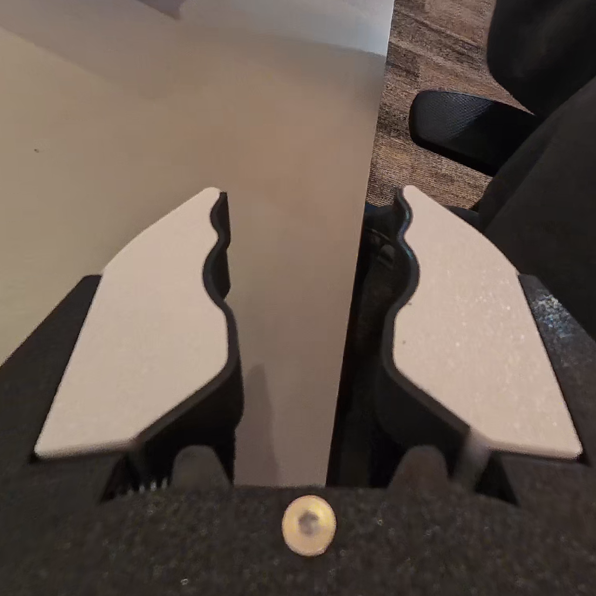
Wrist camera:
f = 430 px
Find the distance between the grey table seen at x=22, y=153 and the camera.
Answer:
Approximately 8.8 in
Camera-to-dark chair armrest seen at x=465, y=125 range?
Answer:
Approximately 14.4 in
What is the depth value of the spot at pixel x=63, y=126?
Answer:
Approximately 9.3 in
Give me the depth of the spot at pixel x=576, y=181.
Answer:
Approximately 8.4 in
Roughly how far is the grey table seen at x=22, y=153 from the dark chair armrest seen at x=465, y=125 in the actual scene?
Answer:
Approximately 13.3 in
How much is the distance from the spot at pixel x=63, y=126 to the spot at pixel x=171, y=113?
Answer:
Approximately 2.4 in
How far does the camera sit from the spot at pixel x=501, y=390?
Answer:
Approximately 2.8 in
